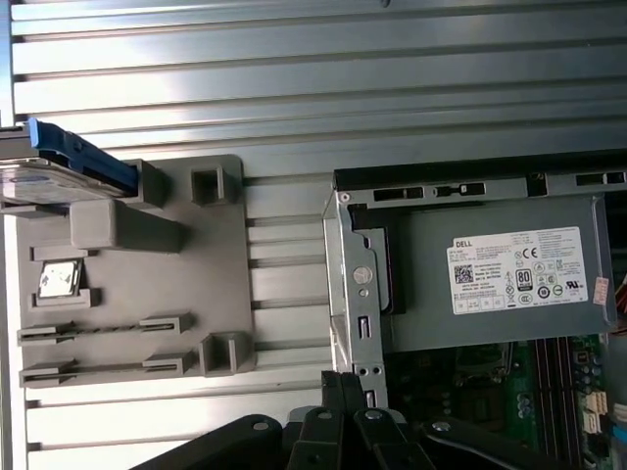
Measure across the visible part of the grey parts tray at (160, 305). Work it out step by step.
Physical size ≈ 21.9 cm
Opposite edges: (19, 279), (247, 263)
Size in pixels = sqrt((247 - 19)^2 + (279 - 263)^2) = 229 px
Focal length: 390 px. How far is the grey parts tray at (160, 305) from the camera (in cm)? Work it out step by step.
Distance = focal length * physical size / size in pixels = 390 * 21.9 / 229 = 37.3 cm
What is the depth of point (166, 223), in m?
0.33
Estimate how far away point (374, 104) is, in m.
0.38
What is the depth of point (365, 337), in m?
0.20
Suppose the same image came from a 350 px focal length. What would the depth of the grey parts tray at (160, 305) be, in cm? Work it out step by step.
Distance = focal length * physical size / size in pixels = 350 * 21.9 / 229 = 33.5 cm
